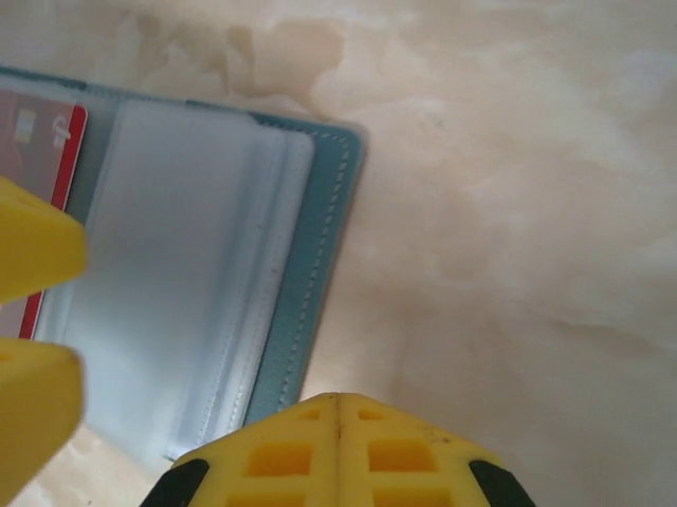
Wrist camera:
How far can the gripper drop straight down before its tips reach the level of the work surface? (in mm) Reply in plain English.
The fingertips are 18 millimeters off the work surface.

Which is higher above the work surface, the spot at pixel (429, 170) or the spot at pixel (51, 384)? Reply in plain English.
The one that's higher is the spot at pixel (51, 384).

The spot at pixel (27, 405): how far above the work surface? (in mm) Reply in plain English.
Measured up from the work surface, the spot at pixel (27, 405) is at 67 millimeters.

